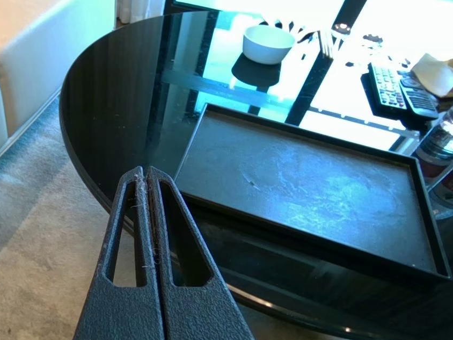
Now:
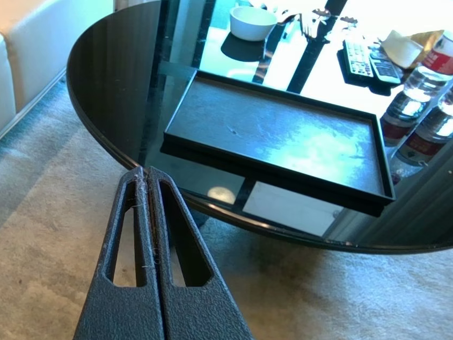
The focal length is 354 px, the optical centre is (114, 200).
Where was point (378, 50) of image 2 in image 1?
[409, 75]
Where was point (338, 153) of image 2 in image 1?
[375, 210]
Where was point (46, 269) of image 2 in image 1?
[38, 316]
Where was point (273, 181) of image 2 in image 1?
[300, 249]
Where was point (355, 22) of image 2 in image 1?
[380, 41]
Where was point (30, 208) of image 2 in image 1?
[22, 243]
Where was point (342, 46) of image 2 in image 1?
[368, 70]
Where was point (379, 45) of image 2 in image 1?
[410, 70]
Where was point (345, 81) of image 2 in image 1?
[374, 113]
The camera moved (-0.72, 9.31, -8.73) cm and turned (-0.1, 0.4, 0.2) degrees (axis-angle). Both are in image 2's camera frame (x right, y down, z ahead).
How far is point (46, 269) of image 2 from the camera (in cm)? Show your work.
Same point in image 1: (38, 316)
Lens distortion: small
With the camera's turn undone = (38, 316) rotated by (0.1, -0.4, -0.2) degrees = (36, 316)
Disparity in y = 316 − 269 = 47 px
Pixels from centre = 316 − 200 = 116 px
Depth = (focal length × move down − pixels from centre × move ahead) ÷ disparity = (354 × 9.31 − 116 × (-8.73)) ÷ 47 = (3295.74 − (-1012.68)) ÷ 47 = 4308.42 ÷ 47 = 91.7 cm
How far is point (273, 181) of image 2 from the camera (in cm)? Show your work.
Same point in image 1: (300, 249)
Lens distortion: small
With the camera's turn undone = (300, 249) rotated by (0.1, -0.4, -0.2) degrees = (297, 248)
Disparity in y = 248 − 181 = 67 px
Pixels from centre = 248 − 200 = 48 px
Depth = (focal length × move down − pixels from centre × move ahead) ÷ disparity = (354 × 9.31 − 48 × (-8.73)) ÷ 67 = (3295.74 − (-419.04)) ÷ 67 = 3714.78 ÷ 67 = 55.4 cm
